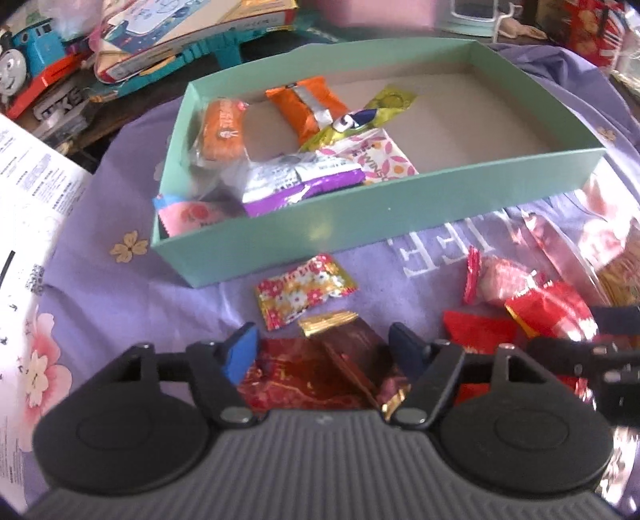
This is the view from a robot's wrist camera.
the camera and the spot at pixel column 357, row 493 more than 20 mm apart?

yes

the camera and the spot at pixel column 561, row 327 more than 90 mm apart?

yes

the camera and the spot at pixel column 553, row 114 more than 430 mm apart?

no

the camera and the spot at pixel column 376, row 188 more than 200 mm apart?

no

